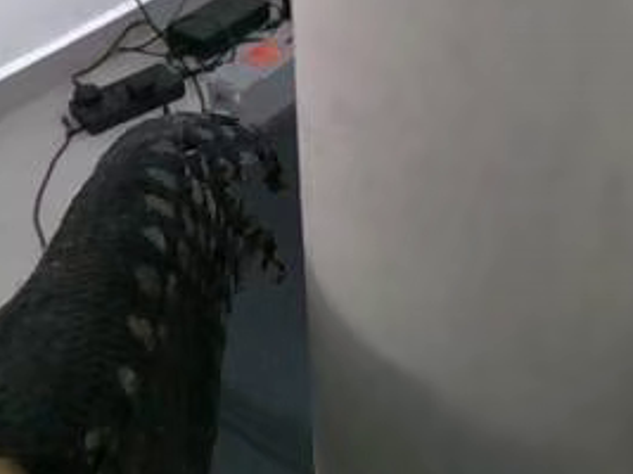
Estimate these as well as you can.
Query: How far away from the viewer does pixel [416, 404] sit? I need it in cm. Roughly is fine. Answer in JSON.
Result: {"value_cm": 7}
Query: Tell me if the leg at [565, 31] is beyond 9.3 centimetres from the camera. Answer in JSON.
Result: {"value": false}
Query: Is pixel [88, 354] out past 4 centimetres from the camera? Answer in JSON.
Result: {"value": true}
